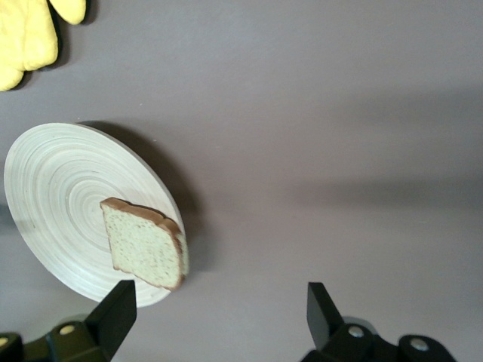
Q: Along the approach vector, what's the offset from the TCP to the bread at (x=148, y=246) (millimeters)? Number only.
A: 219
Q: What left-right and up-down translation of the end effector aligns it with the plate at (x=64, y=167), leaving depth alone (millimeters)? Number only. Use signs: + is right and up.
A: [-242, 51]
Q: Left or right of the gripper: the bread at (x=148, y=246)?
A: left
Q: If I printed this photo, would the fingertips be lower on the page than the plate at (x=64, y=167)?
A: yes
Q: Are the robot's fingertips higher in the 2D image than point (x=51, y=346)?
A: yes
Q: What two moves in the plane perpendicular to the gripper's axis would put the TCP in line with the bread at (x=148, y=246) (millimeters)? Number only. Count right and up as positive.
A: [-113, -52]
